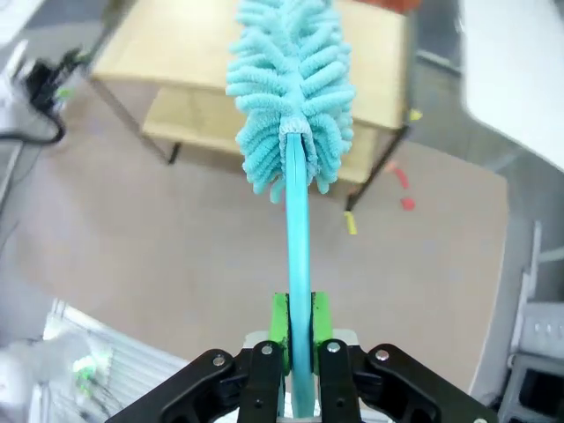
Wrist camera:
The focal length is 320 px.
How much is the distance from the fluffy blue duster @ (291,98) to the spot at (231,326)?

Roughly 0.552 m in a straight line.

The spot at (231,326) is how far from the camera?

Depth: 0.614 m.

distance from the spot at (38,241) to the spot at (384,287)?

Best guess: 0.863 m.

What's the depth of the spot at (28,258) in this frame?

The depth is 0.702 m.

Depth to the fluffy blue duster @ (291,98), please.

Somewhere near 0.139 m.

Which has the larger distance to the camera, the spot at (38,241) or the spot at (384,287)?

The spot at (38,241) is deeper.

